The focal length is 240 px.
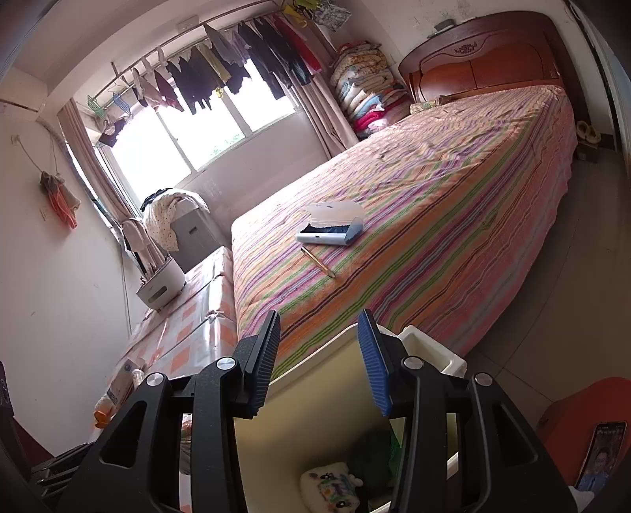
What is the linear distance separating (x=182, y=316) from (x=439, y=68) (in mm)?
2398

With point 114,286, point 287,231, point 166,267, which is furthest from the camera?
point 114,286

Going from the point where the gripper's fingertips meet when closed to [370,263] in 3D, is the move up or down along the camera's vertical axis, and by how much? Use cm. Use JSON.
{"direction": "up", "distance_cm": 3.0}

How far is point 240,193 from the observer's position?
256.7 centimetres

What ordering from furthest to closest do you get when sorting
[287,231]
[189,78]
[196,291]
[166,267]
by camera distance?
[189,78]
[166,267]
[196,291]
[287,231]

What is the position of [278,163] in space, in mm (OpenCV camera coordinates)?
(-442, -1095, 2621)

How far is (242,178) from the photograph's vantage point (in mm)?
2537

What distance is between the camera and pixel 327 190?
0.786 m

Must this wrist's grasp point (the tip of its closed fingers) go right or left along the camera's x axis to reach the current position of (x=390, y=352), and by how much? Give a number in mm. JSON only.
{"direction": "right", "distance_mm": 26}

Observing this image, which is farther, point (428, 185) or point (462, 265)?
point (428, 185)

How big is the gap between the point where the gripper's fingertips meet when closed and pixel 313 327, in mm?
191

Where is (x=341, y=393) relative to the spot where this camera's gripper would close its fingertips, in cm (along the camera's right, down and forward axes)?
(2.6, 11.3, 11.1)

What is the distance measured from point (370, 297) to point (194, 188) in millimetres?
2644

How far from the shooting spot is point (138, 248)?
55.40 inches

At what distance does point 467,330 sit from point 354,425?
312 mm

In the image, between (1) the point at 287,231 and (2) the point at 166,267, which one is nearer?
(1) the point at 287,231

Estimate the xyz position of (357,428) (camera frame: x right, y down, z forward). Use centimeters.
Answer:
(5.4, 22.7, 26.5)

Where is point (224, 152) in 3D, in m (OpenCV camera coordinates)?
(-1.031, -1.191, 2.398)

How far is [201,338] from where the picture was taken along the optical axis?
1.354 ft

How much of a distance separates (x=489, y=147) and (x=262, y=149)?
253.7 cm

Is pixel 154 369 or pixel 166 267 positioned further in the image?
pixel 166 267

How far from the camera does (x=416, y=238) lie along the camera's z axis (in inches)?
13.63

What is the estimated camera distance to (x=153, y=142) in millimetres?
2072

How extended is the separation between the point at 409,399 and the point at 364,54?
9.213 feet

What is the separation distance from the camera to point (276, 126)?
2.507 m

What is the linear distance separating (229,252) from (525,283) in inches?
45.01

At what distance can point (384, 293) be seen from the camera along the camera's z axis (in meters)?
0.328
